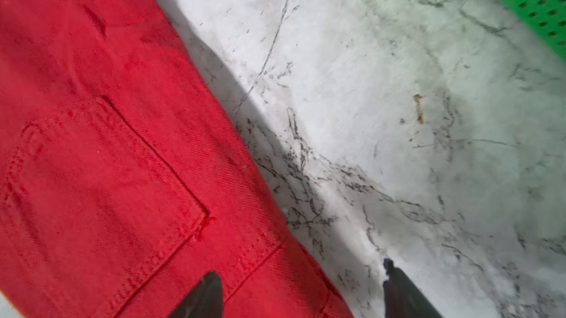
Query: Looking at the image, is the back pocket near <108, 208> situated on the gripper's left or right?
Result: left
Query: How far ahead of your fingertips is the back pocket near <108, 208>, counting only the way the gripper faces? Answer in millimetres. Number only.
Result: 63
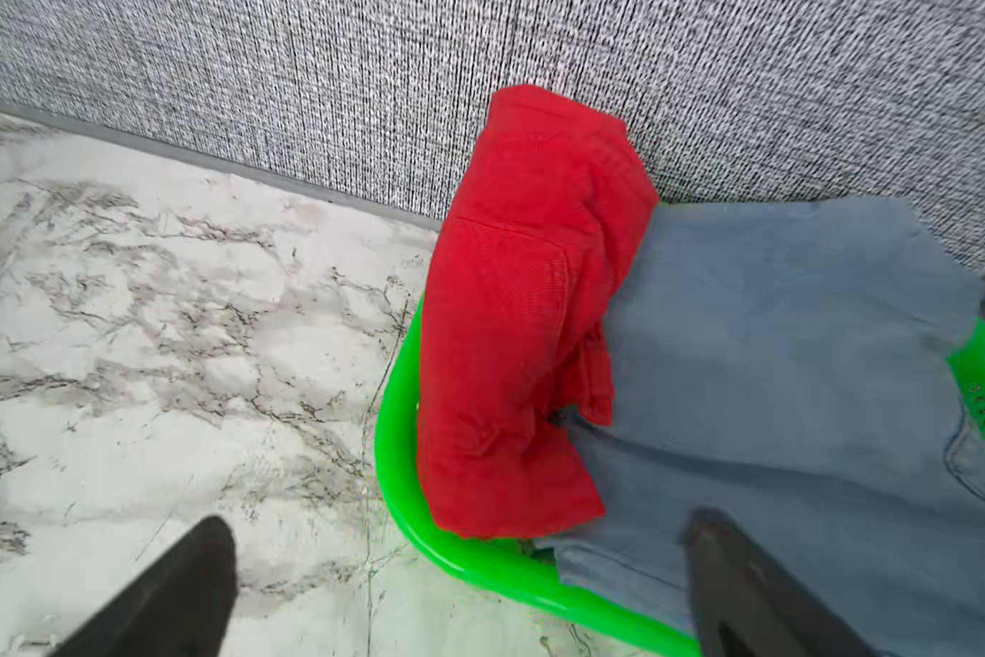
Query: Looking at the image, is the bright green slotted plastic basket near <394, 452> situated on the gripper's left or right?
Result: left
Query: How far ahead of your fingertips is the bright green slotted plastic basket near <394, 452>, counting only the way the gripper faces? Answer in millimetres. Number only.
Result: 124
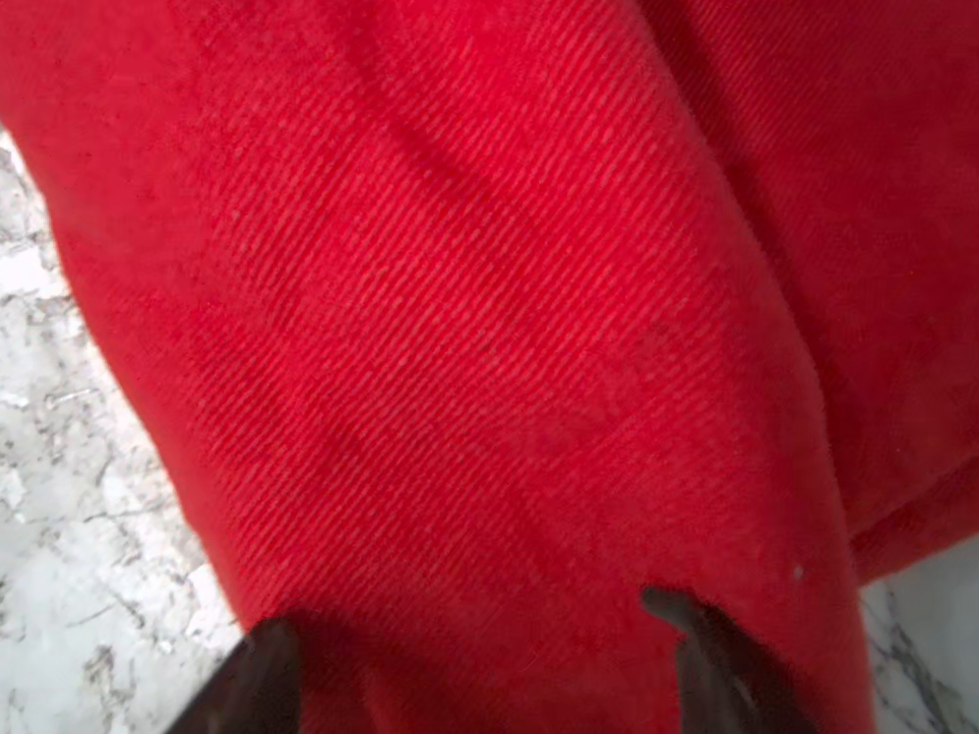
Query: How far ahead of your fingertips is the pants near <487, 172>, counting only the way the gripper faces? Answer in millimetres. Number only.
Result: 23
